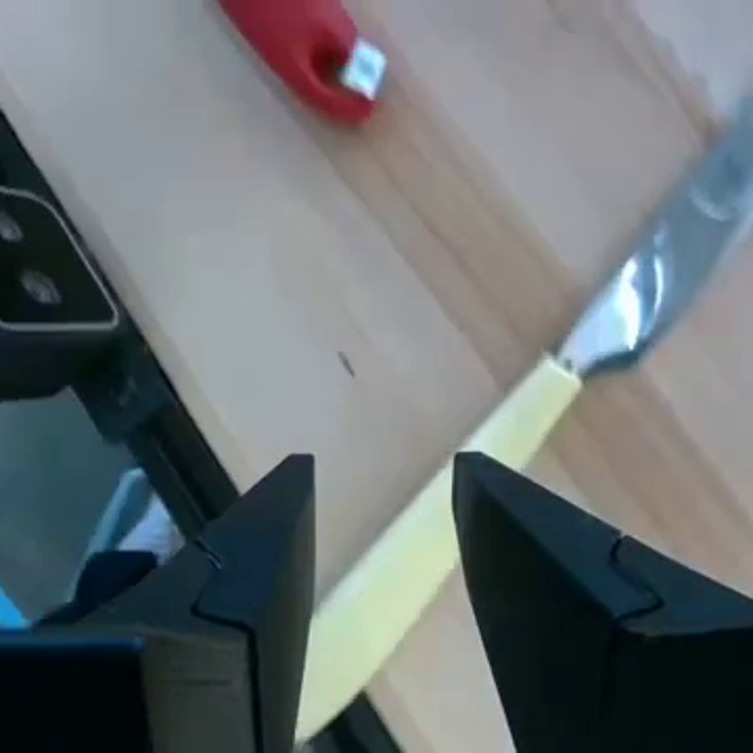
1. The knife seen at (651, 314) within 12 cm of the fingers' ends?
yes
